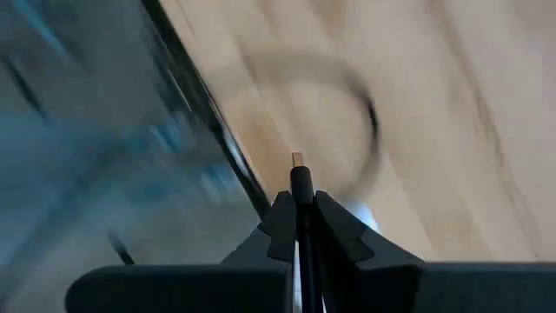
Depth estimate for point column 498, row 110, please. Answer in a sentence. Its depth is about 0.247 metres.
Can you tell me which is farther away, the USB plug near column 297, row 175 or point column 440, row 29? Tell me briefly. Point column 440, row 29.
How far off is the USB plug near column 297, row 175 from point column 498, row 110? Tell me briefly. Roughly 0.237 metres in a straight line.
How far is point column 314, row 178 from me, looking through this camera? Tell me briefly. Close to 0.309 metres.
